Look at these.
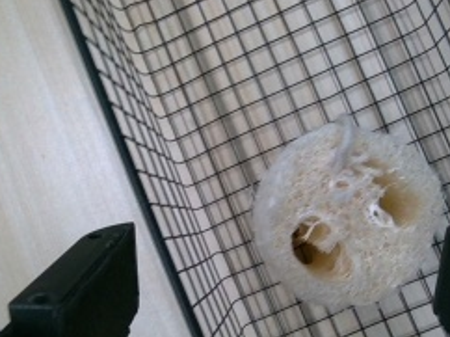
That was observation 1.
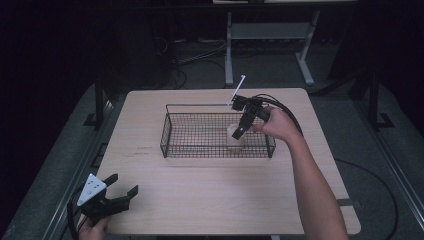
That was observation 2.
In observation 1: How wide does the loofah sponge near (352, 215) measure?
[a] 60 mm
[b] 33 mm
a
